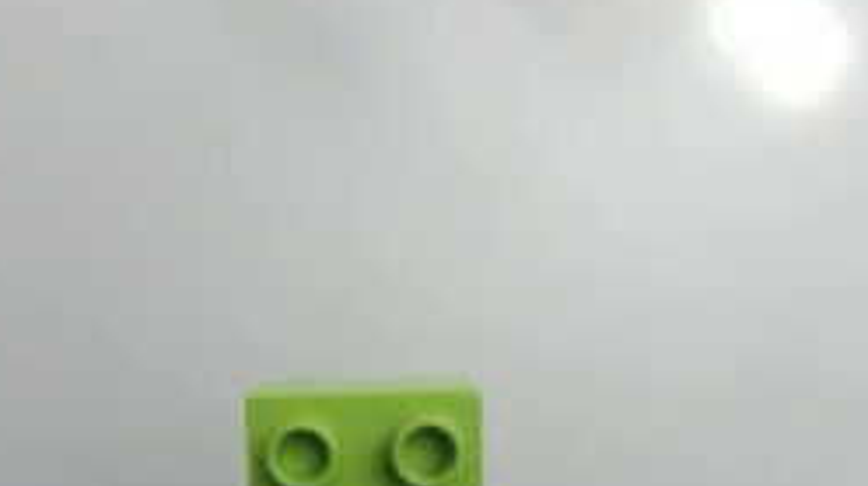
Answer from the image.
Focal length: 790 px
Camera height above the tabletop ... 23 centimetres
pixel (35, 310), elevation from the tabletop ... 0 centimetres
